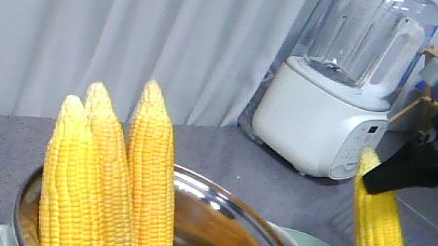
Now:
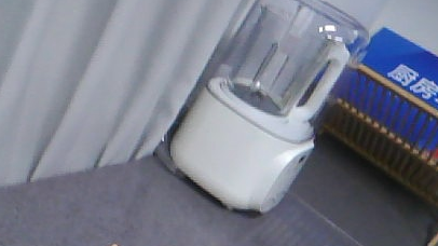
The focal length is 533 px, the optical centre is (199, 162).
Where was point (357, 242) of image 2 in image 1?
[437, 225]
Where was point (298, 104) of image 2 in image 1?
[372, 79]
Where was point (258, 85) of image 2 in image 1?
[334, 62]
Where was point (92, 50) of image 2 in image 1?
[179, 7]
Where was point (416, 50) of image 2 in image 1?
out of view
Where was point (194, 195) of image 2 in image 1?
[270, 160]
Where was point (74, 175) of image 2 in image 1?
hidden
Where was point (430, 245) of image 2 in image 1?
out of view
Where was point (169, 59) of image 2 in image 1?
[249, 29]
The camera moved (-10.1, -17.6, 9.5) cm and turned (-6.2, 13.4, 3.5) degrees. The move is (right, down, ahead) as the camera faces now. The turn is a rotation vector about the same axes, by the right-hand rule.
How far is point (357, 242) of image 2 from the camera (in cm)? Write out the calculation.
In image 1: (437, 225)
Lens distortion: small
With the camera's turn undone = (437, 225) rotated by (6.2, -13.4, -3.5) degrees = (300, 155)
Shift in y = 155 - 242 = -87 px
Pixels from centre = 155 - 162 = -7 px
Depth = (focal length * move down - pixels from centre * move ahead) / shift = (533 * (-17.6) - (-7) * 9.5) / (-87) = (-9380.8 - (-66.5)) / (-87) = -9314.3 / (-87) = 107.1 cm
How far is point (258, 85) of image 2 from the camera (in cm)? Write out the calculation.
In image 1: (334, 62)
Lens distortion: small
With the camera's turn undone = (334, 62) rotated by (6.2, -13.4, -3.5) degrees = (200, 0)
Shift in y = 0 - 85 = -85 px
Pixels from centre = 0 - 162 = -162 px
Depth = (focal length * move down - pixels from centre * move ahead) / shift = (533 * (-17.6) - (-162) * 9.5) / (-85) = (-9380.8 - (-1539)) / (-85) = -7841.8 / (-85) = 92.3 cm
